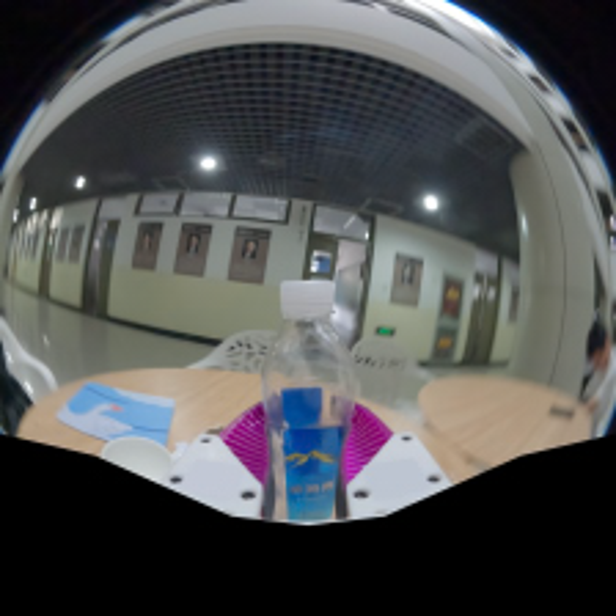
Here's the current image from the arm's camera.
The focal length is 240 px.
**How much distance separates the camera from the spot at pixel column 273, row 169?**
269 centimeters

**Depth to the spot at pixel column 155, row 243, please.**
378 centimeters

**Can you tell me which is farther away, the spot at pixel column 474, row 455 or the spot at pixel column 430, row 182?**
the spot at pixel column 430, row 182

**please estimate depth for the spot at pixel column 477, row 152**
141 centimeters

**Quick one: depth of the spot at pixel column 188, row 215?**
380 centimeters

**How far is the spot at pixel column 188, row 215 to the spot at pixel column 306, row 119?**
311 centimeters

